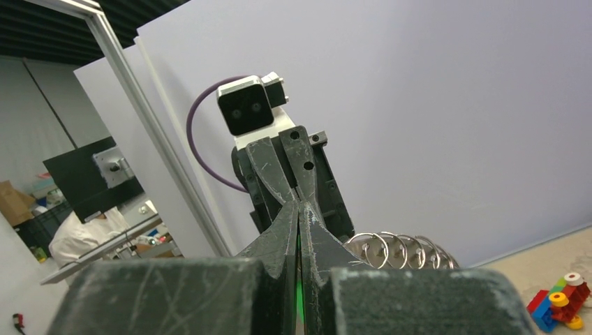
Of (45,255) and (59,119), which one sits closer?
(45,255)

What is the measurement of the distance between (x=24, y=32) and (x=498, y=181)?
14.453ft

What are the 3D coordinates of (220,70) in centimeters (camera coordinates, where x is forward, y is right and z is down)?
(74.8, -20.0, -25.1)

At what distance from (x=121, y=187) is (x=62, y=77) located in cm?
391.3

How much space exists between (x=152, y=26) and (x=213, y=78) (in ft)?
0.624

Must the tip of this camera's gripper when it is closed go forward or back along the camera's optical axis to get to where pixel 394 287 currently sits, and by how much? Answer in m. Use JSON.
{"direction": "back", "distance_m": 0.116}

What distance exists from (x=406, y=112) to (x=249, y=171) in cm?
60.0

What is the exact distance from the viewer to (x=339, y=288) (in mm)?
33

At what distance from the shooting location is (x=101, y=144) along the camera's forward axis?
1.019 m

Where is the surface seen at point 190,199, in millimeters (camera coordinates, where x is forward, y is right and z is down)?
(751, -275, 68)

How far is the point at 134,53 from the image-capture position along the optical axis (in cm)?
76.7

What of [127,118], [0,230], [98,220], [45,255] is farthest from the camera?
[45,255]

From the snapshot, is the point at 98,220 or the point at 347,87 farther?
the point at 98,220

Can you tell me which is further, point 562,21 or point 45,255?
point 45,255

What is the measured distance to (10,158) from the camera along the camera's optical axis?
2.762 meters

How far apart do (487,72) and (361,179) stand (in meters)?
0.395

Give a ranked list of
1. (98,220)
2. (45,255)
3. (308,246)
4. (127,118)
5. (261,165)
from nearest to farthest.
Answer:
(308,246) → (261,165) → (127,118) → (98,220) → (45,255)

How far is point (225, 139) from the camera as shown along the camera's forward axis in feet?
2.639

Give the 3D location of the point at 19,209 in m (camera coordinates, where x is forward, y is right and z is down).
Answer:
(2.447, -2.301, 0.305)

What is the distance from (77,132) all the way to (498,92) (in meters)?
4.387

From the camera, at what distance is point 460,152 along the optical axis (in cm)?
77.3

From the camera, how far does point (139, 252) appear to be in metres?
1.109

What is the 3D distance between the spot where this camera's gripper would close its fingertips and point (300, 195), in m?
0.064

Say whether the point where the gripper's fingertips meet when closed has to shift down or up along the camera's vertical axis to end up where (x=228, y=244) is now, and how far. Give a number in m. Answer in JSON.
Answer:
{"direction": "down", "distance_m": 0.177}

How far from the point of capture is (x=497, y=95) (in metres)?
0.734

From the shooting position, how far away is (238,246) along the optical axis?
889 millimetres

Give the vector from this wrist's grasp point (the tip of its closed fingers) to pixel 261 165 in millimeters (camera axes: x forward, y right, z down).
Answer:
(89, -29, -31)
